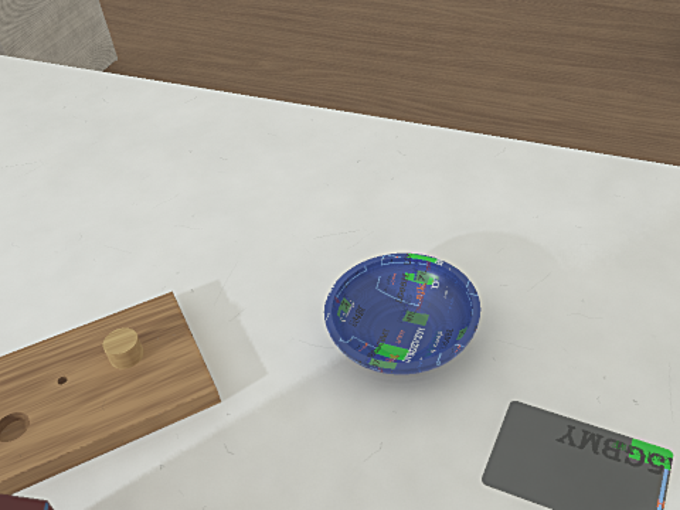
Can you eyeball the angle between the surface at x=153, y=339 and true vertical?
About 90°.

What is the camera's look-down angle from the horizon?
About 43°.

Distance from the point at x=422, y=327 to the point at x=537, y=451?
About 10.1 centimetres.

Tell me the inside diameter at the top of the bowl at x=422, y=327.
About 8.1 centimetres.

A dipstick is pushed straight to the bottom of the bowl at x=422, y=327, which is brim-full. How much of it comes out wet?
About 2.2 centimetres.

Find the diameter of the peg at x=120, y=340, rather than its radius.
About 1.9 centimetres.

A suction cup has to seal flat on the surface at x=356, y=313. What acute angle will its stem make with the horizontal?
About 56°.

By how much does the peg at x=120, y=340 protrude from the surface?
About 1.3 centimetres.

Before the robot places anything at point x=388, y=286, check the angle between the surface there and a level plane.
About 36°.

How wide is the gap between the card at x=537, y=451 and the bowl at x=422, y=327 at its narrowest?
About 3.8 centimetres.

